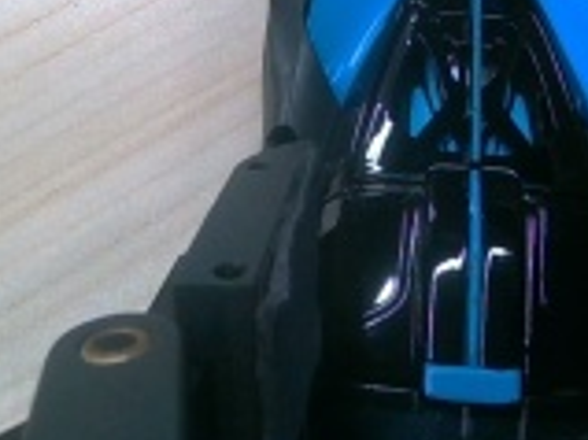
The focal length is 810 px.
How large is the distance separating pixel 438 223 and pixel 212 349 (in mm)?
29

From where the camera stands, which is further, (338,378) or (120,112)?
(120,112)

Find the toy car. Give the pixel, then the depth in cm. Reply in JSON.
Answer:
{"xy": [475, 86], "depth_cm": 9.8}

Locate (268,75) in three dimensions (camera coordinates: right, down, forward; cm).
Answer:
(-0.3, -2.0, 11.1)

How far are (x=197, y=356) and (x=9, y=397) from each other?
0.230 feet

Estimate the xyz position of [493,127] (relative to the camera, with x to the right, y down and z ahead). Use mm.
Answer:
(24, -11, 95)

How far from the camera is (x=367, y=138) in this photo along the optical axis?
98 millimetres

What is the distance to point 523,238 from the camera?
0.284ft

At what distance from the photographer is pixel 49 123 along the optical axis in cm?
15.4

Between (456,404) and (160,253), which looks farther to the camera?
(160,253)

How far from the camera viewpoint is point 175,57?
0.16 meters

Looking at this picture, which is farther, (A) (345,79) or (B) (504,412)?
(A) (345,79)

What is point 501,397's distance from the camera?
0.08 metres

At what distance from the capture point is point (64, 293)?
0.457ft

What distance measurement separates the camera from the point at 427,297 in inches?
3.36

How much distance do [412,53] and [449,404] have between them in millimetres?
46

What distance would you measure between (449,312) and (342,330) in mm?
12

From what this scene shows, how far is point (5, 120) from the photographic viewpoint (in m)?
0.15
